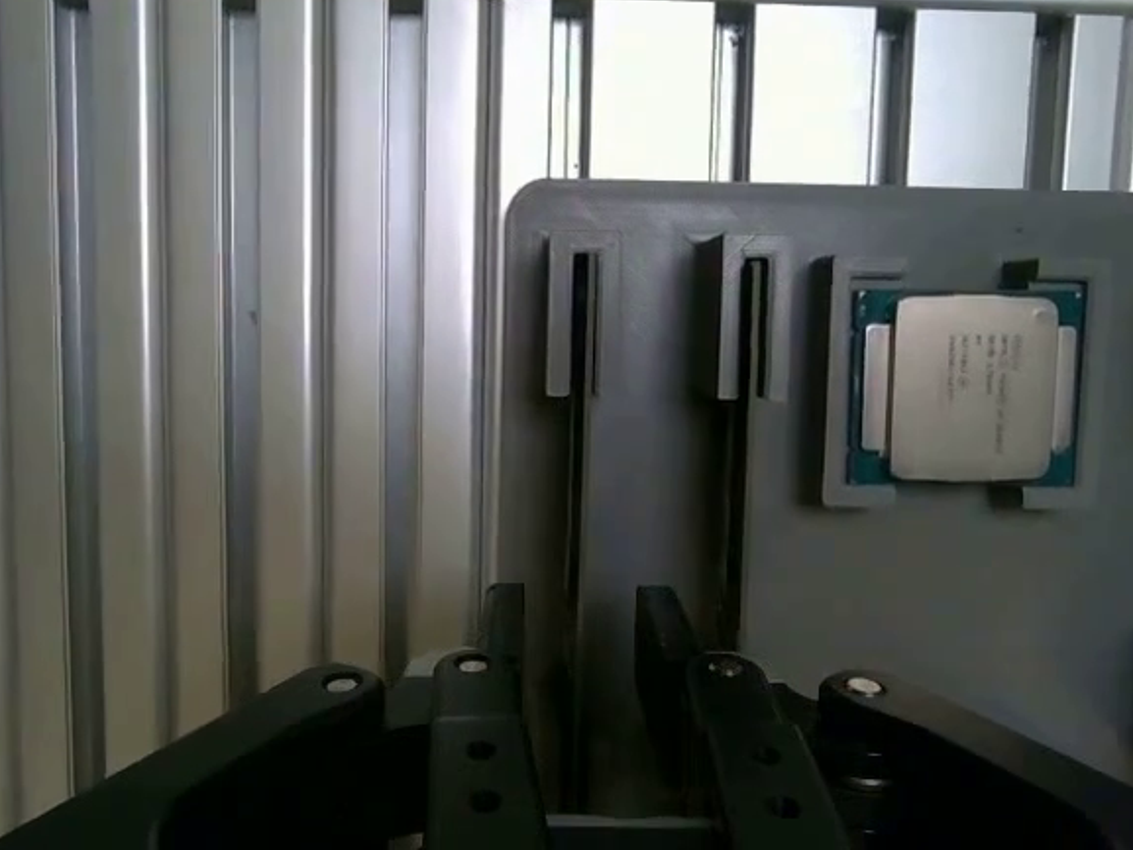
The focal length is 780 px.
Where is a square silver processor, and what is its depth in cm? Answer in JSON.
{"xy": [976, 354], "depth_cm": 17.2}
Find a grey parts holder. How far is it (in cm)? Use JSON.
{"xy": [674, 318], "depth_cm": 18.4}
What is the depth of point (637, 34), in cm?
18.7
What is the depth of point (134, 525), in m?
0.193
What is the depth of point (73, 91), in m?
0.188
